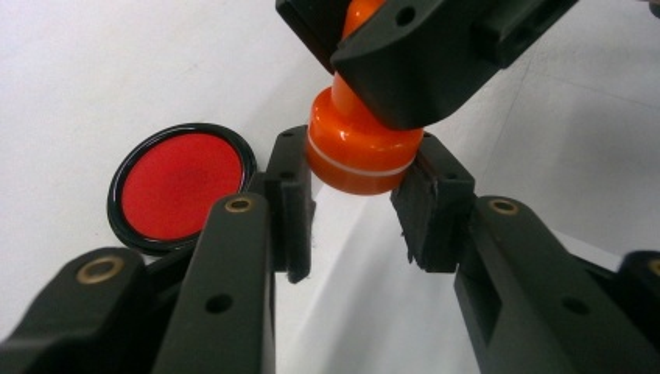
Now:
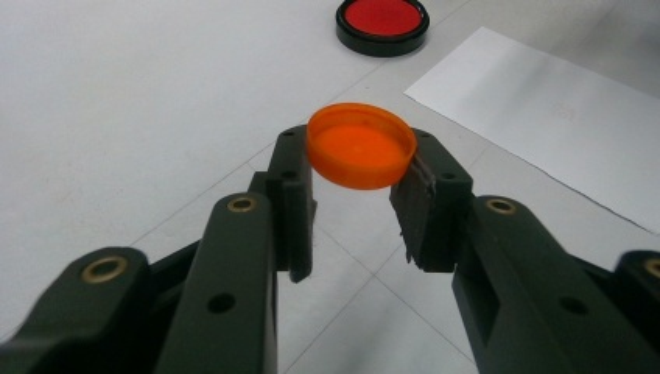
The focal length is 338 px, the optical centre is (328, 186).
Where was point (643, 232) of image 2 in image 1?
out of view
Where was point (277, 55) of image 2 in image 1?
[20, 300]
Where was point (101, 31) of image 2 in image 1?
out of view
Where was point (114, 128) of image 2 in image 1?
out of view
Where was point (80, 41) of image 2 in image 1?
out of view
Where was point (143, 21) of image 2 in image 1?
out of view
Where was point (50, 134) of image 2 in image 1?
out of view
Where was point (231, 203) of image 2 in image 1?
on the gripper
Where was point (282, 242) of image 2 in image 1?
on the gripper
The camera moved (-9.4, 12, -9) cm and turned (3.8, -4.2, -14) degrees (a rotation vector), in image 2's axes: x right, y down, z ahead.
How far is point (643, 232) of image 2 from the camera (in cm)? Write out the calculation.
Same point in image 1: out of view, so can't triangulate
Depth ≈ 16.2 cm
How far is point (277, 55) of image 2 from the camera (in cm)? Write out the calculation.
Same point in image 1: (20, 300)
Lens distortion: small
With the camera's turn undone = (20, 300) rotated by (-3.8, 4.2, 14) degrees = (38, 245)
Disparity in x = 38 − 277 = -239 px
Pixels from centre = 38 − 328 = -290 px
Depth = (focal length × move right − pixels from centre × move ahead) ÷ disparity = (338 × (-9.4) − (-290) × (-9)) ÷ (-239) = (-3177.2 − 2610) ÷ (-239) = -5787.2 ÷ (-239) = 24.2 cm
